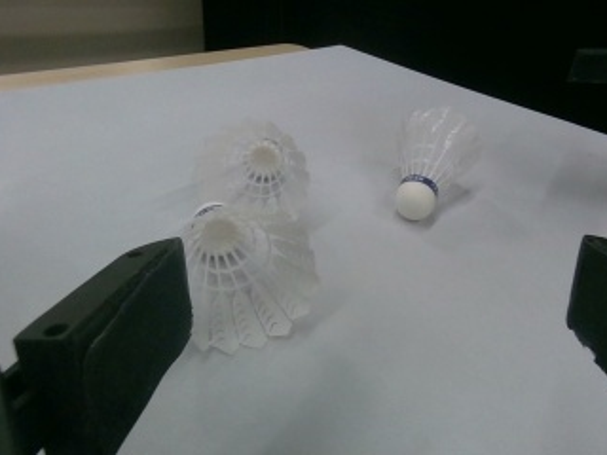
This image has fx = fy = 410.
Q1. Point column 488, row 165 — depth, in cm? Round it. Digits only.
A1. 35

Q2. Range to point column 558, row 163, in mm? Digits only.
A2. 367

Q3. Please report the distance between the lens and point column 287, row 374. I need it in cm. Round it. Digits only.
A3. 17

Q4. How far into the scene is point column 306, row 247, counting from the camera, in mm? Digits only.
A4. 178

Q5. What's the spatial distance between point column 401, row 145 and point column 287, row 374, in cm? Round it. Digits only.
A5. 19

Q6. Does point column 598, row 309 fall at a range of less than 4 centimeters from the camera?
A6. No

